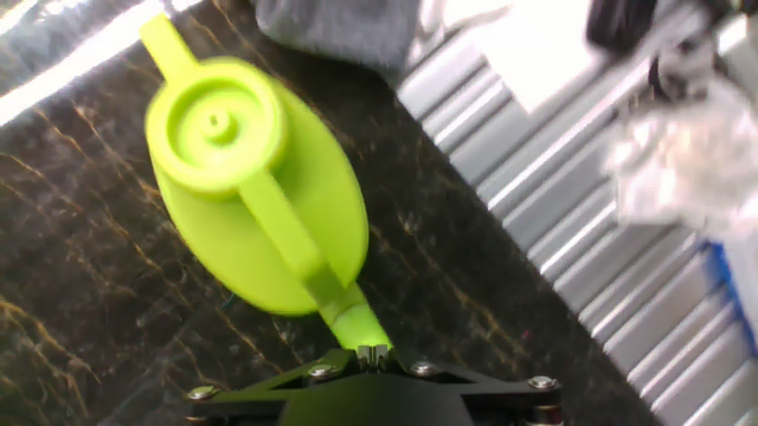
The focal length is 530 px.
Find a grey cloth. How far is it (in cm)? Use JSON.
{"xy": [359, 31], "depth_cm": 44.7}
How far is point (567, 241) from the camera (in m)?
0.52
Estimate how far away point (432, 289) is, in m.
0.49
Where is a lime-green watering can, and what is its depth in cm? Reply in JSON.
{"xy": [256, 178], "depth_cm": 30.1}
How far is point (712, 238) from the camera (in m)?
0.53
